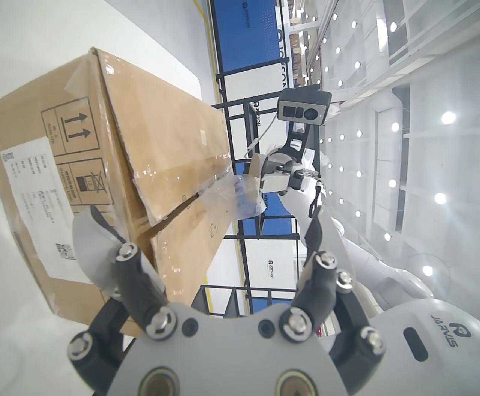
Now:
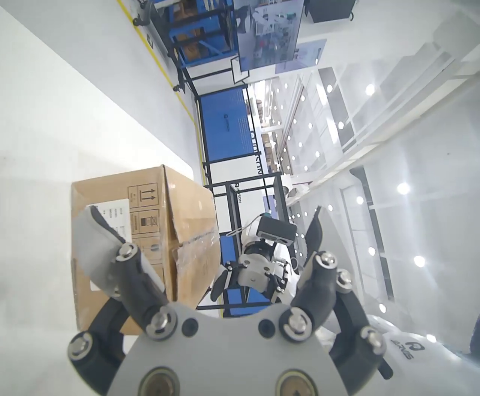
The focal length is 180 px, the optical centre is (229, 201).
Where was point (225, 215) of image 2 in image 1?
[242, 142]
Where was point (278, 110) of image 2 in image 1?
[314, 0]
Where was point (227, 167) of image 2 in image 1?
[245, 81]
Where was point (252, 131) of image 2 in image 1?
[279, 29]
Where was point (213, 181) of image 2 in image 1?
[229, 99]
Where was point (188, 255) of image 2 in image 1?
[182, 229]
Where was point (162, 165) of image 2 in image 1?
[93, 51]
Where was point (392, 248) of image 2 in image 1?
[415, 182]
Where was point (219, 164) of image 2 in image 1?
[236, 77]
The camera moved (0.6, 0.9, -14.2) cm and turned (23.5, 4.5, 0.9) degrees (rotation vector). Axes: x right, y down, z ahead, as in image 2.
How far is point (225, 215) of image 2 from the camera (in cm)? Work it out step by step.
Same point in image 1: (242, 142)
Lens distortion: small
Corrected for the turn = (242, 142) rotated by (-23.5, -4.5, -0.9) degrees = (227, 218)
Shift in y = 218 - 215 = 3 px, too small to triangulate
Estimated depth ~ 334.3 cm
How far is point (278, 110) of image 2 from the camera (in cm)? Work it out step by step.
Same point in image 1: (314, 0)
Lens distortion: too large to triangulate
Estimated depth ~ 564.8 cm
